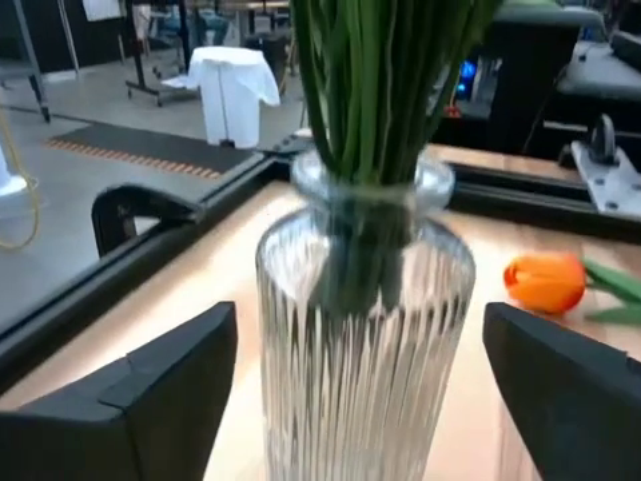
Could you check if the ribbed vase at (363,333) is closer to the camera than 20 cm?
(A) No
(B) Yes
(B)

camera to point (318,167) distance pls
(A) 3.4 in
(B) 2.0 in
(A)

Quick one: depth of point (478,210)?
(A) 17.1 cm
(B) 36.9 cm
(B)

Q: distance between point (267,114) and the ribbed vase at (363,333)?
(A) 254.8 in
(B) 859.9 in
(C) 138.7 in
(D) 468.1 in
(C)

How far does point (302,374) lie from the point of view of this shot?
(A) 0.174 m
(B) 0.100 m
(B)

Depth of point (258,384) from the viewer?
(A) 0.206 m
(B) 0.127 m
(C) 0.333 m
(A)

